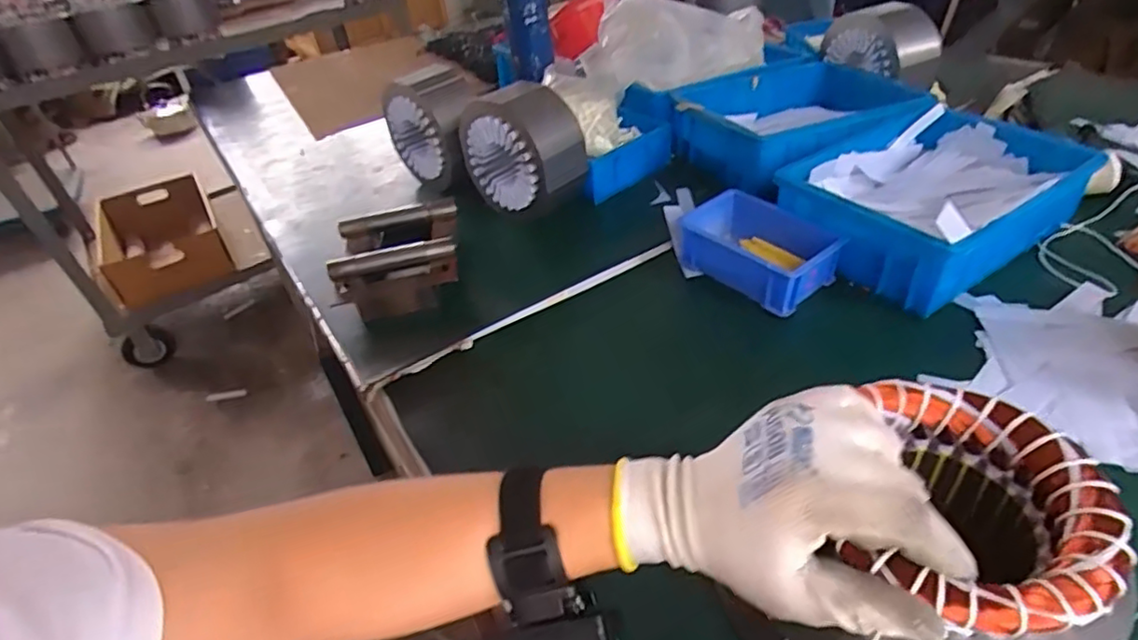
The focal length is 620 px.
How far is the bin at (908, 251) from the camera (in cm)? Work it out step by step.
Endpoints: (853, 283), (1069, 140)
Actual span ~ 27.5 cm
Apparent span = sqrt((1069 - 853)**2 + (283 - 140)**2) = 259 px
Distance from the camera = focal length * actual span / apparent span = 620 * 27.5 / 259 = 65.8 cm
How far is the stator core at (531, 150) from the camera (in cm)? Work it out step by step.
Endpoints: (523, 81), (523, 219)
Actual span ~ 16.6 cm
Apparent span = 219 - 81 = 138 px
Distance from the camera = focal length * actual span / apparent span = 620 * 16.6 / 138 = 74.6 cm
